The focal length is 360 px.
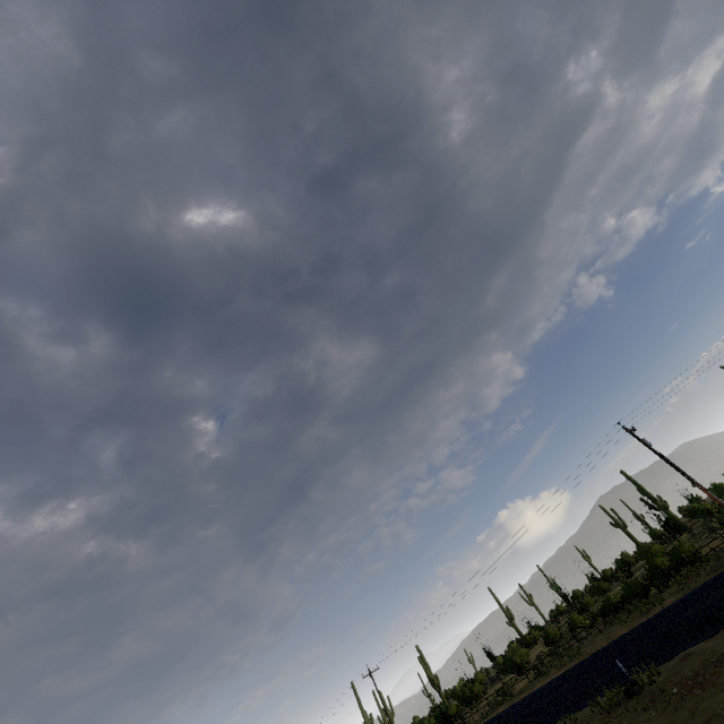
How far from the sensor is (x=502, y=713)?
25.0 metres

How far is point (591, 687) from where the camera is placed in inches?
638

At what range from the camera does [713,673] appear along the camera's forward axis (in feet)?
33.1

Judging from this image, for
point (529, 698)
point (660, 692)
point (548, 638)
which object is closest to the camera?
point (660, 692)

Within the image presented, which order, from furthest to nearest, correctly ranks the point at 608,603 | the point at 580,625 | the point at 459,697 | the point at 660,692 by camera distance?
1. the point at 459,697
2. the point at 580,625
3. the point at 608,603
4. the point at 660,692

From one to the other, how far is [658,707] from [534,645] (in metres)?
52.2

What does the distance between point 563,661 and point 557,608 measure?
42.7 metres

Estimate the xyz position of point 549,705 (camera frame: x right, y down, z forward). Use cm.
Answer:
(955, 1752, 1847)

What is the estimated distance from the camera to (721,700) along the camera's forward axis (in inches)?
348

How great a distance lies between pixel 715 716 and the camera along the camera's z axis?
8.48m

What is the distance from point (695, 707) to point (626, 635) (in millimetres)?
13831

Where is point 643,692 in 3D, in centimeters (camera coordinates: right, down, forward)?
(948, 1116, 1221)

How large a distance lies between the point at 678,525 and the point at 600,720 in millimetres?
43692

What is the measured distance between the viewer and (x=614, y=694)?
43.4 feet

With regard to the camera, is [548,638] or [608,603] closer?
[608,603]

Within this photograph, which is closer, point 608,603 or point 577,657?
point 577,657

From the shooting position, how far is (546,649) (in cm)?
3847

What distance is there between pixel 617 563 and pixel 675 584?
4314 cm

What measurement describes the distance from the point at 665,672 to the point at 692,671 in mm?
1695

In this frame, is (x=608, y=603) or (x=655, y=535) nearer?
(x=608, y=603)

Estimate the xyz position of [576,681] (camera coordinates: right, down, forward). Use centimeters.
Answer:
(1111, 1657, 1877)

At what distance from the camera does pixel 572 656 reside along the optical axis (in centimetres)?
2473

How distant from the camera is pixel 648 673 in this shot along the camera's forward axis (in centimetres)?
1288
